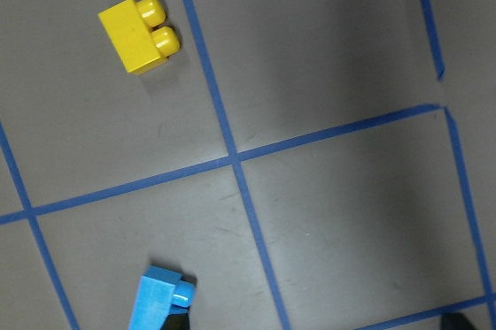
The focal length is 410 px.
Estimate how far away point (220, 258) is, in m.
0.47
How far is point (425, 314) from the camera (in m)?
0.48
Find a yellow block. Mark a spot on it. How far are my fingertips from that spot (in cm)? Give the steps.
Where the fingertips would meet: pixel (317, 319), depth ≈ 16.0 cm
Yellow block: pixel (143, 47), depth ≈ 40.3 cm
Ahead = object depth - fingertip depth = 40.3 - 16.0 = 24.3 cm
Right of the fingertips ≈ -15.2 cm
Down from the fingertips ≈ -18.0 cm
Straight-line distance = √(ahead² + right² + down²) = √(24.3² + (-15.2)² + (-18.0)²) = 33.8 cm
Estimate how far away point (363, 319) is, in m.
0.48
